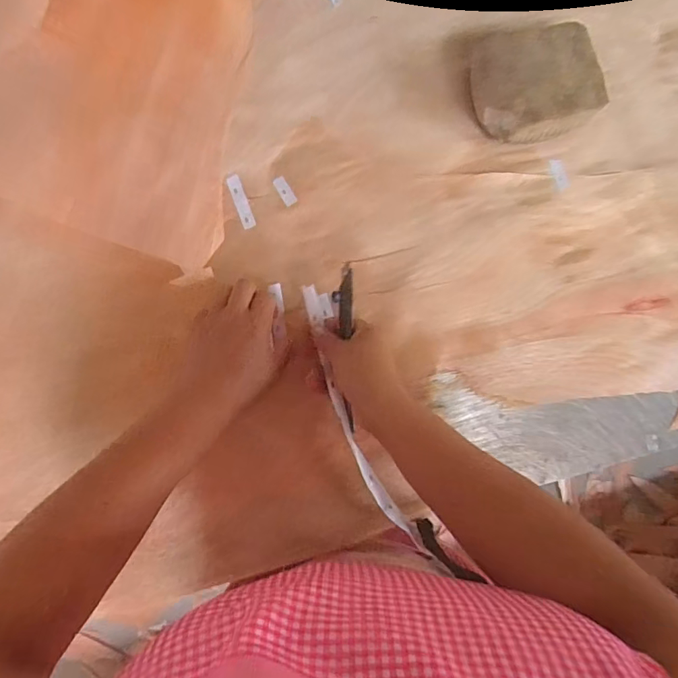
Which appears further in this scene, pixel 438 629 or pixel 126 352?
pixel 126 352

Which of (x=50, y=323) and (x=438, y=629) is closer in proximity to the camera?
(x=438, y=629)

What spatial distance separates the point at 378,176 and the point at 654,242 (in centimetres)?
30.2

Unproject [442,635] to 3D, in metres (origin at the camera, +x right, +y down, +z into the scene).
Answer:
(0.048, 0.138, 0.218)

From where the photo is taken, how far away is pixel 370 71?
516 millimetres

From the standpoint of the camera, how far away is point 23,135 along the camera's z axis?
495 mm

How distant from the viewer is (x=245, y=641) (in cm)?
20.0

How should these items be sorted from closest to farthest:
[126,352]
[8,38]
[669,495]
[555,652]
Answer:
[555,652]
[126,352]
[8,38]
[669,495]

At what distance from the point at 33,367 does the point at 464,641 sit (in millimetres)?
454

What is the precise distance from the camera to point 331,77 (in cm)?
51.3

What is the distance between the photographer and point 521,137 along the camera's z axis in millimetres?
490

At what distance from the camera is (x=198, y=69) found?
50.6cm

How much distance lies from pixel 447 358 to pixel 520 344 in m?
0.080

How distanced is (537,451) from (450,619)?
0.999ft

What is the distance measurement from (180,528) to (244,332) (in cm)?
21.3

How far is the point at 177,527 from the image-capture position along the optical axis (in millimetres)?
460

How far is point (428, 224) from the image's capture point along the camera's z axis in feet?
1.606

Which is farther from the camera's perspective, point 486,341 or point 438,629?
point 486,341

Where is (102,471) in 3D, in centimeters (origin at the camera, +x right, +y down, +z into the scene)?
(-16.6, 9.3, 32.8)

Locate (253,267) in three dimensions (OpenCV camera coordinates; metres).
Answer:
(-0.087, -0.073, 0.477)

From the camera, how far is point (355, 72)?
0.516 m

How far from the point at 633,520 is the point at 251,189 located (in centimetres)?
145.1

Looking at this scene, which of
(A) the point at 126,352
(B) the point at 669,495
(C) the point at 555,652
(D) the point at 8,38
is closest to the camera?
(C) the point at 555,652
